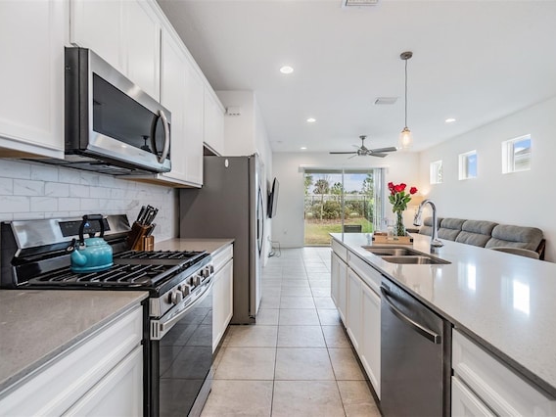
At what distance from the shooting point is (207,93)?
2.94 meters

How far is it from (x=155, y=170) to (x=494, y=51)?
3353mm

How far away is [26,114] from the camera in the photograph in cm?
97

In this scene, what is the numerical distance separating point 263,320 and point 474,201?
208 inches

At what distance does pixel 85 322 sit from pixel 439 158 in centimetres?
817

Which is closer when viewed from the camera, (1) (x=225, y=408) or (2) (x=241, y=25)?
(1) (x=225, y=408)

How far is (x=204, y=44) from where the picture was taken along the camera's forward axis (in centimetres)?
276

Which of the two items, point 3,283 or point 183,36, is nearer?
point 3,283

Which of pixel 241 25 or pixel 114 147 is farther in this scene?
pixel 241 25

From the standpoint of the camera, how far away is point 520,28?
7.81 ft

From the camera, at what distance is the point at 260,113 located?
4.77m

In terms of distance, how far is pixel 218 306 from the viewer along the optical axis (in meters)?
2.32

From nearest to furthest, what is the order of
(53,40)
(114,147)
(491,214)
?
(53,40) < (114,147) < (491,214)

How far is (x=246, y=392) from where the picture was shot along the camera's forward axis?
189cm

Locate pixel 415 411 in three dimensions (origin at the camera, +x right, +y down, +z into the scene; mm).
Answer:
(560, 824, 1124)

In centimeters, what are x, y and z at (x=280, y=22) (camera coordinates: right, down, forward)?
(2, -157, 236)

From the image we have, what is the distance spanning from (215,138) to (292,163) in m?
5.22

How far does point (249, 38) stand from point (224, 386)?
9.45 feet

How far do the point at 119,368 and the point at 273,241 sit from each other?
23.5 feet

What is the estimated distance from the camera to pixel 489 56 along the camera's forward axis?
2.83m

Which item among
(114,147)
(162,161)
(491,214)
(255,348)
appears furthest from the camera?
(491,214)

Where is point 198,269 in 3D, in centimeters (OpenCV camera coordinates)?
(-47, 36, 168)

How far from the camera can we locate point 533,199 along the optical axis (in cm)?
431
